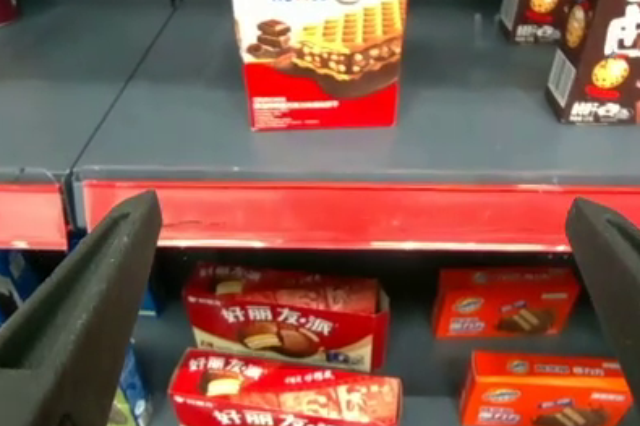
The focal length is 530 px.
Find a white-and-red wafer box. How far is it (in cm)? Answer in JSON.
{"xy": [318, 29], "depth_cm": 29.8}
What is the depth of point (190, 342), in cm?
67.8
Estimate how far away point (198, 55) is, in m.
0.424
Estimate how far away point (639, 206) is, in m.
0.296
